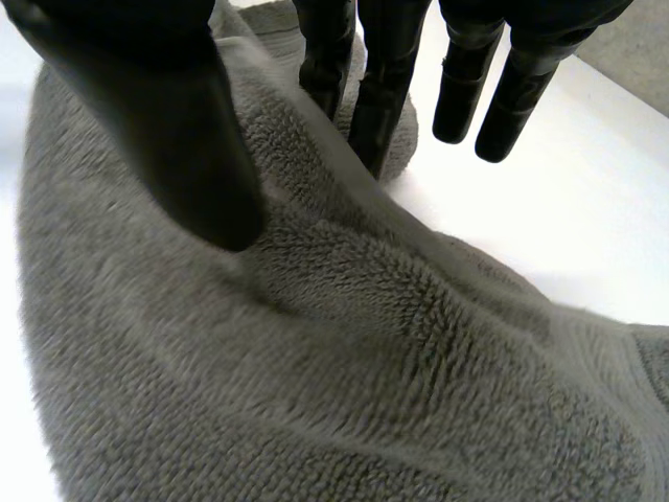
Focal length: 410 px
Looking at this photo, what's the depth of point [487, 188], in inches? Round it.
I'd say 18 inches.

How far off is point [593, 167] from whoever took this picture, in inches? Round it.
It's 18 inches away.

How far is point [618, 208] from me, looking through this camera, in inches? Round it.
Roughly 17 inches from the viewpoint.

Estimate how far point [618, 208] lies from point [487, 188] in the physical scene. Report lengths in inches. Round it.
Around 5 inches.

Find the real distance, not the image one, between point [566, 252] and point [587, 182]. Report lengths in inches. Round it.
Roughly 4 inches in a straight line.

